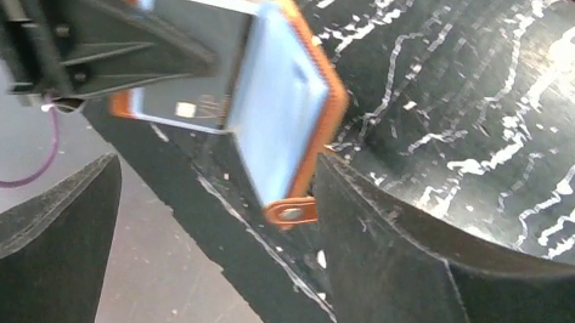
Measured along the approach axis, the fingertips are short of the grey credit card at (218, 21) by 0.108 m.
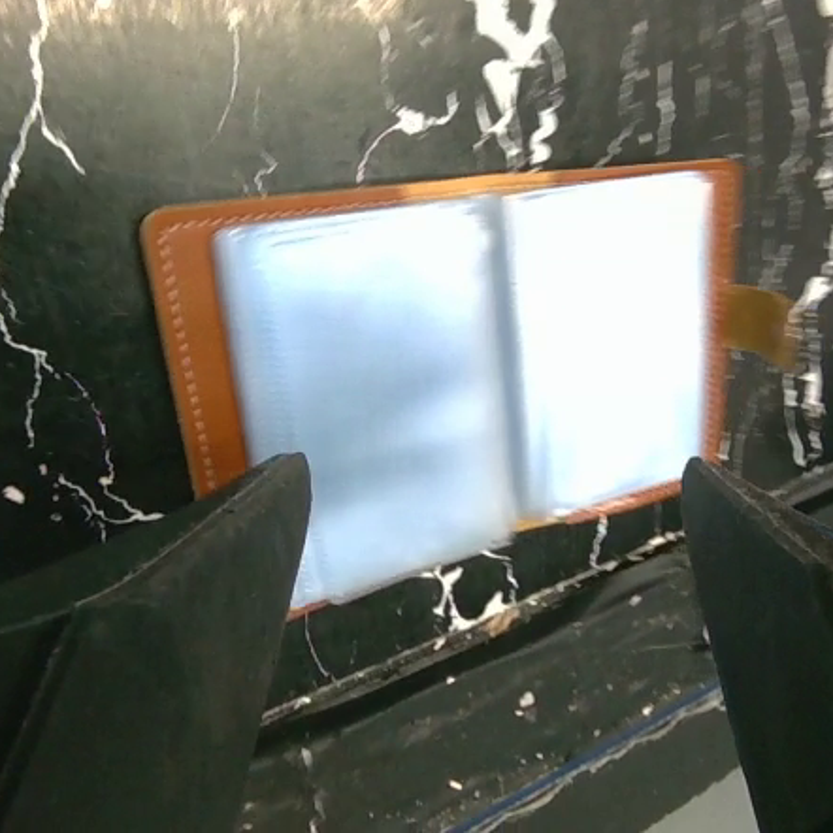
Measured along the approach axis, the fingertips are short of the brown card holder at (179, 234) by 0.042 m.
